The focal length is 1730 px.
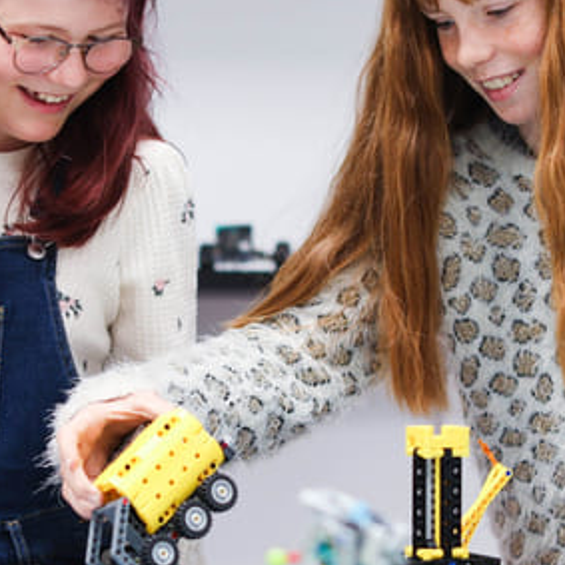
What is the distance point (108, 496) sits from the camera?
122 cm

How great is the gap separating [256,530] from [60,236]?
116 cm

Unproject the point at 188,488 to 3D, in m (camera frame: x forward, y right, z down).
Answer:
(1.22, -0.07, 0.15)

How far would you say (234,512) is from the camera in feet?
8.63

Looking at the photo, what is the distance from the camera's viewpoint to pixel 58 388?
1.58 metres

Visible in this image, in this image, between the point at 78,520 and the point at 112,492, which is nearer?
the point at 112,492

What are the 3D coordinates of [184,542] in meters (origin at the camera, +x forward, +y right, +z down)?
(1.66, -0.09, 0.25)

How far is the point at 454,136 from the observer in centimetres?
167

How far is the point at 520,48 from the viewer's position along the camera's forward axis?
1519 mm

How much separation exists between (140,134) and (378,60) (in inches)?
9.4

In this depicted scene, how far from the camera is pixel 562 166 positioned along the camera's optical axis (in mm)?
1509

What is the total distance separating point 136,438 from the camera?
1255 millimetres

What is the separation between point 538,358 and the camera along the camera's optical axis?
1.58 meters

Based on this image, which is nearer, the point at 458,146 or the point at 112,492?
the point at 112,492

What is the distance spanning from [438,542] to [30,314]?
54cm

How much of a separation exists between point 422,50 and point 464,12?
8cm

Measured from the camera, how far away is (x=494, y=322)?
1618mm

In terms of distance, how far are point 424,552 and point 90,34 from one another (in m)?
0.59

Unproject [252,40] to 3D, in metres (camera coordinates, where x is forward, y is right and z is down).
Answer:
(2.72, -0.05, -0.38)

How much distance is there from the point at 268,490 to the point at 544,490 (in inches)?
46.1

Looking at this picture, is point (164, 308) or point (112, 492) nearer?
point (112, 492)
